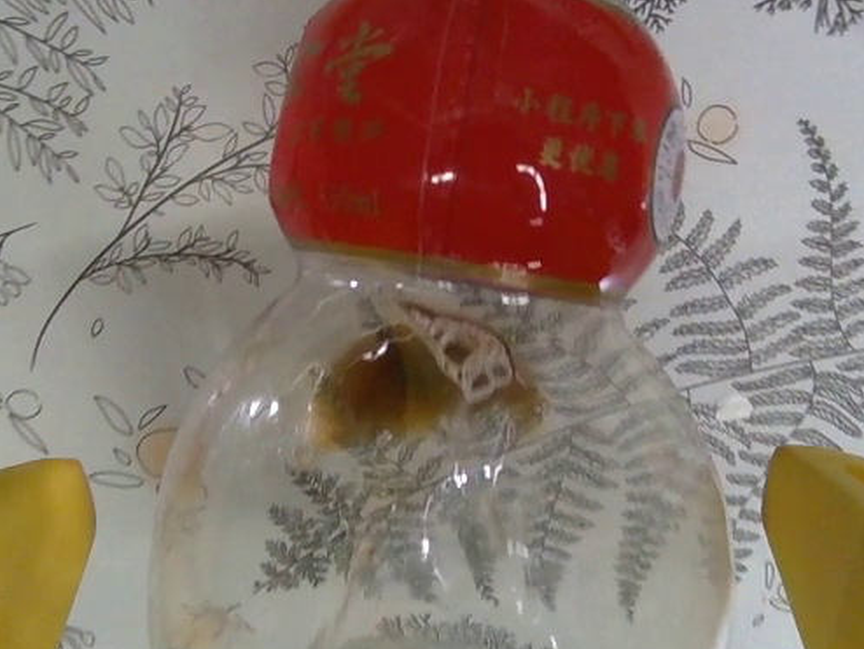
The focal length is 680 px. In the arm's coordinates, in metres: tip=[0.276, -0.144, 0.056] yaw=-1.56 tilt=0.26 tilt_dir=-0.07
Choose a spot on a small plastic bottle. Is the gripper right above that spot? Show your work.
Small plastic bottle: pixel (474, 149)
Going straight down, the gripper lands at: (416, 376)
Error right in the picture ≈ 0.007 m
Error up in the picture ≈ 0.047 m
Picture right, in the arm's axes = (cos(yaw), sin(yaw)) = (cos(-1.56), sin(-1.56)) = (0.011, -1.000)
Picture up, in the arm's axes = (-sin(yaw), cos(yaw)) = (1.000, 0.011)
Move = error right * picture right + error up * picture up = 0.007 * (0.011, -1.000) + 0.047 * (1.000, 0.011) = (0.047, -0.006) m
Target = tip + move = (0.276, -0.144) + (0.047, -0.006) = (0.323, -0.150) m
Distance to move = sqrt(0.047^2 + (-0.006)^2) = 0.047 m
Lined up (within 0.02 m)? 0.047 >= 0.02, so no
